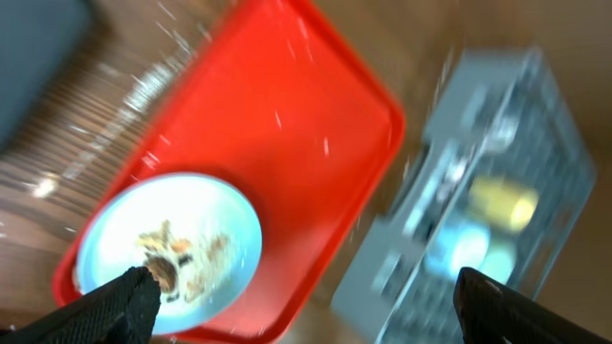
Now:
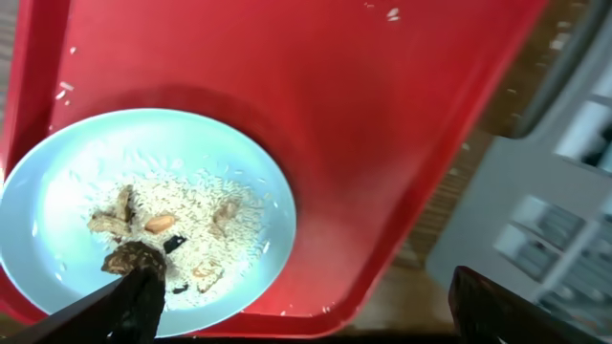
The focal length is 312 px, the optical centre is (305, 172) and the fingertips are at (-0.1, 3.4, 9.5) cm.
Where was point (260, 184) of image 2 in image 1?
[243, 230]
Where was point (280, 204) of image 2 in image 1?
[251, 245]
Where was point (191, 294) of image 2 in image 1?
[179, 303]
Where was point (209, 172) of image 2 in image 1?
[216, 218]
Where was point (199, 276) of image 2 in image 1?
[189, 289]
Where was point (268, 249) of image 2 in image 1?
[235, 277]
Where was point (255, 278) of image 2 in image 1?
[222, 298]
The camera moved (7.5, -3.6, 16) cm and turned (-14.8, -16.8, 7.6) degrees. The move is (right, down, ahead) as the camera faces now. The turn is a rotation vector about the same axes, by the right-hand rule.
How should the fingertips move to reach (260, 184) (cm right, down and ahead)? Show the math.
Same point in image 1: (243, 230)
Lens distortion: small
With the camera's turn undone = (243, 230) rotated by (14.8, 16.8, -7.6) degrees = (339, 150)
Parallax in x = 339 - 260 = 79 px
Pixels from centre = 339 - 305 = 34 px
Depth = (focal length · move right - pixels from centre · move ahead) / parallax = (312 · 7.5 - 34 · 16) / 79 = (2340 - 544) / 79 = 1796 / 79 = 22.7 cm
Right of the camera = (x - centre x) · depth / focal length = (260 - 305) · 22.7 / 312 = -3.3 cm
Down from the camera = (y - centre y) · depth / focal length = (184 - 172) · 22.7 / 312 = 0.9 cm
From the fingertips = (right, down, depth) - fingertips = (-3.3, 0.9, 22.7) - (-0.1, 3.4, 9.5) = (-3.2, -2.5, 13.2) cm
Between the fingers? no
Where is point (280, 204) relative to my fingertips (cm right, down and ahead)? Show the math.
Same point in image 1: (251, 245)
Lens distortion: small
With the camera's turn undone = (251, 245) rotated by (14.8, 16.8, -7.6) degrees = (348, 163)
Parallax in x = 348 - 280 = 68 px
Pixels from centre = 348 - 305 = 43 px
Depth = (focal length · move right - pixels from centre · move ahead) / parallax = (312 · 7.5 - 43 · 16) / 68 = (2340 - 688) / 68 = 1652 / 68 = 24.3 cm
Right of the camera = (x - centre x) · depth / focal length = (280 - 305) · 24.3 / 312 = -1.9 cm
Down from the camera = (y - centre y) · depth / focal length = (204 - 172) · 24.3 / 312 = 2.5 cm
From the fingertips = (right, down, depth) - fingertips = (-1.9, 2.5, 24.3) - (-0.1, 3.4, 9.5) = (-1.8, -0.9, 14.8) cm
Between the fingers? no
